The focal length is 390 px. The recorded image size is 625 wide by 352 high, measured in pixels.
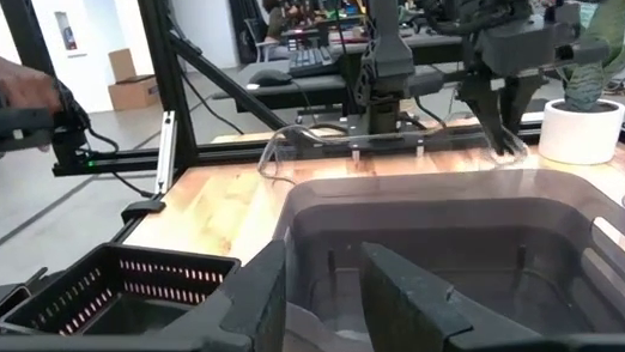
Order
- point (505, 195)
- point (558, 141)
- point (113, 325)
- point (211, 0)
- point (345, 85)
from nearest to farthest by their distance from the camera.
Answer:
1. point (505, 195)
2. point (113, 325)
3. point (558, 141)
4. point (345, 85)
5. point (211, 0)

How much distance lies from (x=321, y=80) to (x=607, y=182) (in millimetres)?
671

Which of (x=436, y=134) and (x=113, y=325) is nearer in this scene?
(x=113, y=325)

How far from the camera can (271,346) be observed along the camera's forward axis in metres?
0.075

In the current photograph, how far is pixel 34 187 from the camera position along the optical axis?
2.897 m

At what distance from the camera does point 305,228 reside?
295mm

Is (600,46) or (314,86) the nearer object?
(600,46)

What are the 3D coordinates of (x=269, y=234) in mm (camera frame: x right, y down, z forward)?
(-52, 70, 467)

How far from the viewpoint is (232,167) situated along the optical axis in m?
0.677

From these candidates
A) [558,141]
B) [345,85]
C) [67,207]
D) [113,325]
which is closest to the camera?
[113,325]

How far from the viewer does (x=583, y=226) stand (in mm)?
250

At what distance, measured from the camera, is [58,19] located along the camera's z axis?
3990mm

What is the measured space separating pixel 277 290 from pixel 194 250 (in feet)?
1.289

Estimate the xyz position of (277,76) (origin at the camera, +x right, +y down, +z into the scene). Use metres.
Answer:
(-0.094, -0.260, 1.025)

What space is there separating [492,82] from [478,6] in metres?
0.073

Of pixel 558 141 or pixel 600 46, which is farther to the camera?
pixel 558 141

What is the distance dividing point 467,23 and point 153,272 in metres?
0.380

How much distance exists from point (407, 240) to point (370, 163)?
0.339m

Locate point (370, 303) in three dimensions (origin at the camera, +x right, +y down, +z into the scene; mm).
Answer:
(14, 31, 96)

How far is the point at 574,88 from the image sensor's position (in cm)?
55.4

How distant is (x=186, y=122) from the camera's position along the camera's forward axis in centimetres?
65.3

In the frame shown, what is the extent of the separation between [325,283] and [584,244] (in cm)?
17.6

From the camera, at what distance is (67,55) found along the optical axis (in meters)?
4.112
